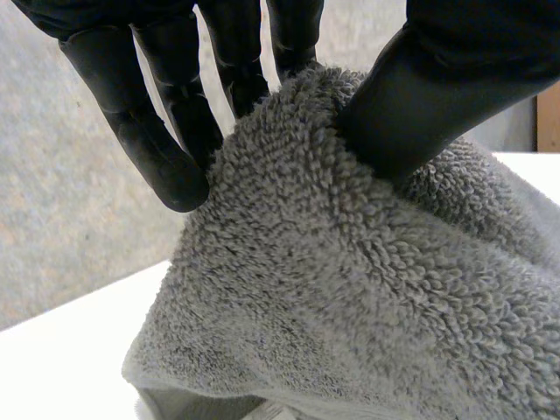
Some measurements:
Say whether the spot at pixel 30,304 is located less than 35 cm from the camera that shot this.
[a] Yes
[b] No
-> b
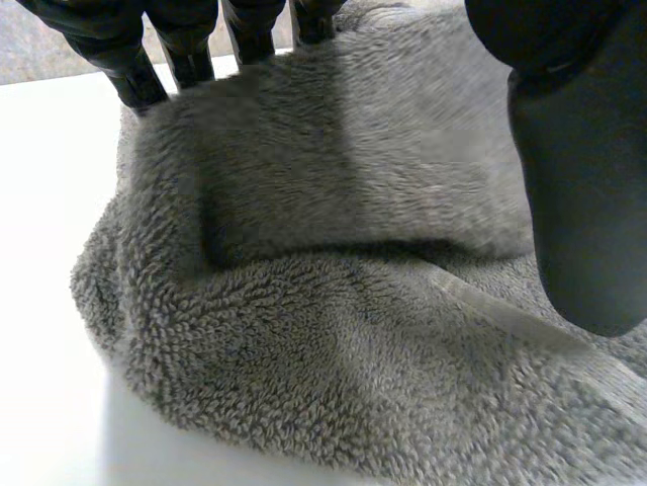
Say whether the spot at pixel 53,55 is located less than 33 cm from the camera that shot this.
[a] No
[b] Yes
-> a
